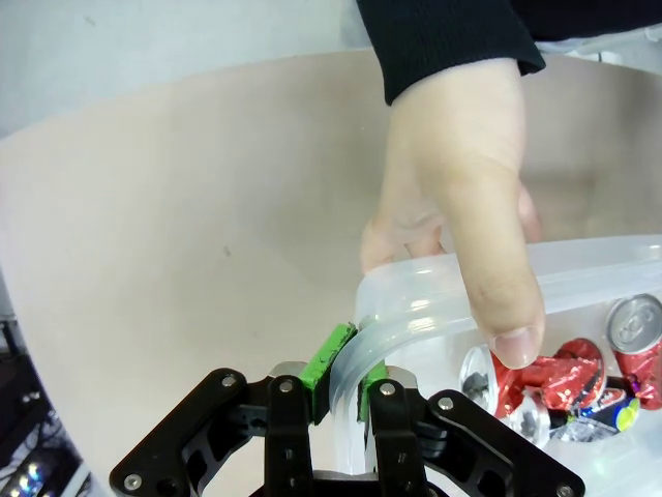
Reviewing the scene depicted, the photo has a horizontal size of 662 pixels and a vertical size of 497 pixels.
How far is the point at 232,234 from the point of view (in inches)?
13.53

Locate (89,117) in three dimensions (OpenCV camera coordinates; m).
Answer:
(-0.246, -0.139, 0.309)

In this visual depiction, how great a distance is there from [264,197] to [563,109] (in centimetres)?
31.8

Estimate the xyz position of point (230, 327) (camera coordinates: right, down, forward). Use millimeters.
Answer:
(-102, 75, 368)

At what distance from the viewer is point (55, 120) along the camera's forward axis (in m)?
0.306

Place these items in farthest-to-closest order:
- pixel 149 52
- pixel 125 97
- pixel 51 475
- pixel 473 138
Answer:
pixel 51 475, pixel 149 52, pixel 125 97, pixel 473 138

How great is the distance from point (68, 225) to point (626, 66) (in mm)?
662

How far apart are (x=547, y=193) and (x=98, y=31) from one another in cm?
144.3

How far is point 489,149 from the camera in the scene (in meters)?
0.127

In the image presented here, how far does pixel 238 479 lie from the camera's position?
42.7 centimetres

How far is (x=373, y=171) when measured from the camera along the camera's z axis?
1.088ft

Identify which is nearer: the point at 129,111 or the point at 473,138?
the point at 473,138

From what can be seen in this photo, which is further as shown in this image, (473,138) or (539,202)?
(539,202)

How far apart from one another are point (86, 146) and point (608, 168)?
1.848ft

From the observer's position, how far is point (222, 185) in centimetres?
33.2

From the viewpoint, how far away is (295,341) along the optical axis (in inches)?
14.69

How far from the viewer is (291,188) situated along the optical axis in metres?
0.334

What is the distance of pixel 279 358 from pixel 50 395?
35.2cm

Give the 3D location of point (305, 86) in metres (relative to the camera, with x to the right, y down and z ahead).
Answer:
(-0.022, -0.149, 0.311)

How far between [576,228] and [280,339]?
13.42 inches

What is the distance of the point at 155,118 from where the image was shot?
313 mm

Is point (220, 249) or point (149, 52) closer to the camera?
point (220, 249)

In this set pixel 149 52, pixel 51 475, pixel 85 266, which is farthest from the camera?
pixel 51 475
